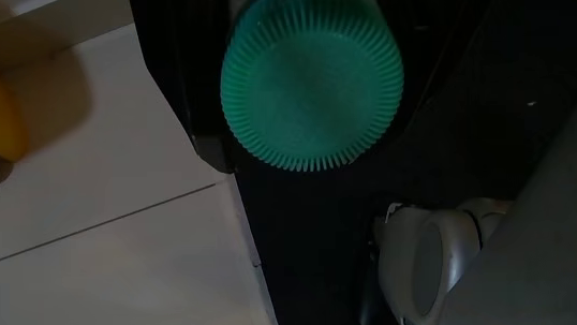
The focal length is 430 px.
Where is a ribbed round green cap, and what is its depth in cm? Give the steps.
Pixel: (312, 70)
Opposite edges: (229, 47), (398, 103)
Apparent size = √((398 − 229)² + (103 − 47)²) = 178 px
Actual size ≈ 2.9 cm
Distance = focal length × actual size / apparent size = 430 × 2.9 / 178 = 7.0 cm
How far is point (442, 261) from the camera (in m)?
0.235
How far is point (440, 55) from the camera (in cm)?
7.4
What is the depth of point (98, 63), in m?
0.621
